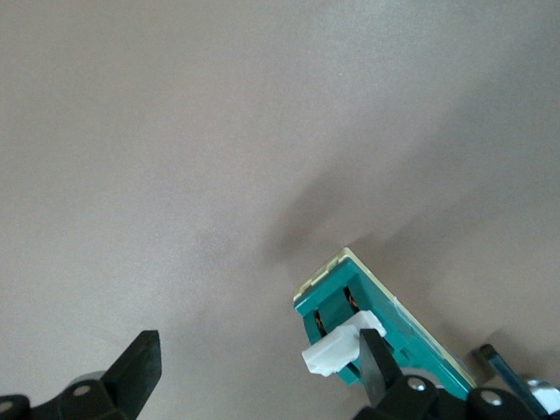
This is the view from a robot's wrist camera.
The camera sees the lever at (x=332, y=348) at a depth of 6.3 inches.
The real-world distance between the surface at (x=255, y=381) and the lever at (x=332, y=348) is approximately 4.1 inches.
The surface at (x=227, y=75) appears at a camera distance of 7.9 inches.
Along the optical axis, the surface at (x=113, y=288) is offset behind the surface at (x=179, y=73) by 1.4 inches.
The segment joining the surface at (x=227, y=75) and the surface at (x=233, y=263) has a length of 4.6 inches.
